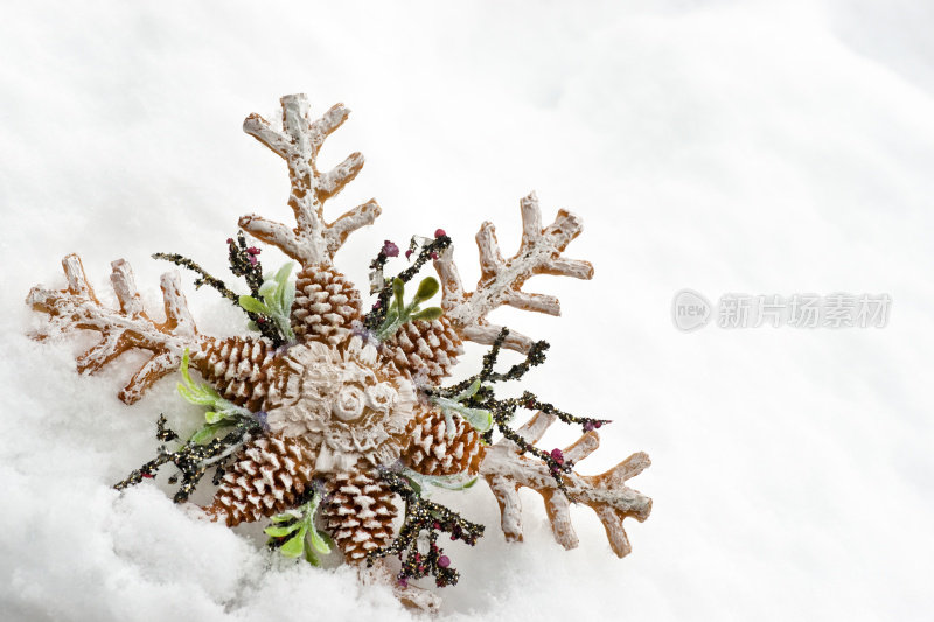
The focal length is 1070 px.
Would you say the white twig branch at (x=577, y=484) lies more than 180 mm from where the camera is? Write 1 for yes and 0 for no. 1
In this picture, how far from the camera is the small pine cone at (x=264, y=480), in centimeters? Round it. about 30 cm
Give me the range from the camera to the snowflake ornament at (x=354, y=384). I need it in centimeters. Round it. about 32 cm
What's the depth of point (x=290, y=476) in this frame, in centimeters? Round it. about 31 cm
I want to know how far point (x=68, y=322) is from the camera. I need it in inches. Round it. about 12 in
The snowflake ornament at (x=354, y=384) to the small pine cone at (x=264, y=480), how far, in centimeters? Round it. about 4 cm
